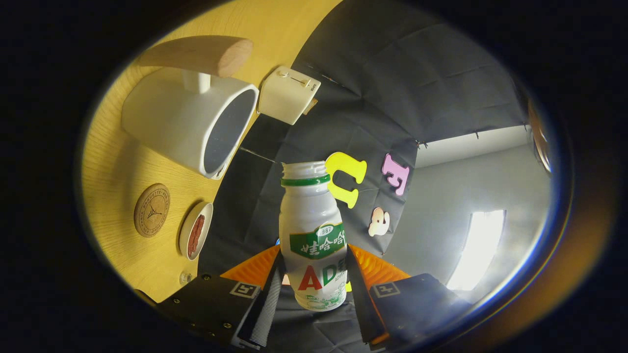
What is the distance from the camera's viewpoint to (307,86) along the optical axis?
1.400 feet

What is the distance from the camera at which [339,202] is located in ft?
3.244

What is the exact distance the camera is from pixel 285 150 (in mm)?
841

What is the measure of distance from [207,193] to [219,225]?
1.244 ft

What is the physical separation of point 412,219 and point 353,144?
1.693 meters

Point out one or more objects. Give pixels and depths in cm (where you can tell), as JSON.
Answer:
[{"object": "round cork coaster", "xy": [151, 210]}, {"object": "white cup", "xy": [189, 122]}, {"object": "wooden table", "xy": [113, 162]}, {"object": "small white dish", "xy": [195, 230], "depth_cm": 29.3}, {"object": "bottle", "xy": [312, 235], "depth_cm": 10.3}, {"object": "round wooden handle", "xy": [206, 53]}]

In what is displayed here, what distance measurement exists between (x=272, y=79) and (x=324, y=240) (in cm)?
51.5

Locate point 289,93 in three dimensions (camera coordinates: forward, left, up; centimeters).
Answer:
(42.4, 9.0, 31.7)

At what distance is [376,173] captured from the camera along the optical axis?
44.49 inches

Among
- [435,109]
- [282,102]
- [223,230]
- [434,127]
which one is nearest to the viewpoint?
[282,102]

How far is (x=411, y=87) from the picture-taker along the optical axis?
2.504 ft

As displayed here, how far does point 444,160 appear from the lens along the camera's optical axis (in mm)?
1813

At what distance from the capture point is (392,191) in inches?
47.85

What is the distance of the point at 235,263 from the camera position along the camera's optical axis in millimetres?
709

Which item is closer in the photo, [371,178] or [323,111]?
[323,111]

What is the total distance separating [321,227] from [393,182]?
50.36 inches

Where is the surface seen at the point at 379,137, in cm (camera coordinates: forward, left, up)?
(115.3, -48.1, 40.5)

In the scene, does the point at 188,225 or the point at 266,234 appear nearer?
the point at 188,225
